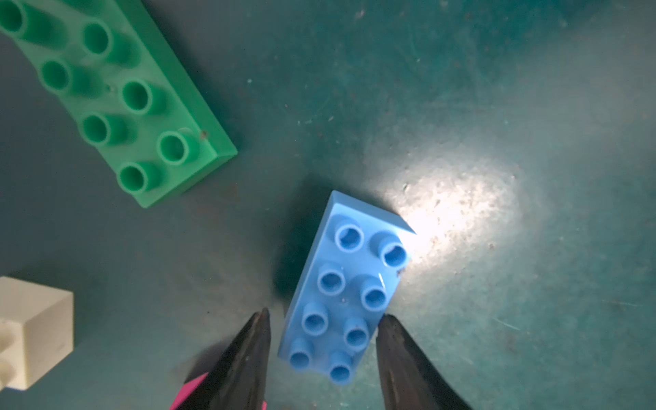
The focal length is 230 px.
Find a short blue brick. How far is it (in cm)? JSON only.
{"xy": [358, 255], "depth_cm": 7.9}
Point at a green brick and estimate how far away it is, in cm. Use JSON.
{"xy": [94, 46], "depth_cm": 6.4}
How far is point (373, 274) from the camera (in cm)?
8.0
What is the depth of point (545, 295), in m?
0.100
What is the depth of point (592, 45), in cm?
7.8
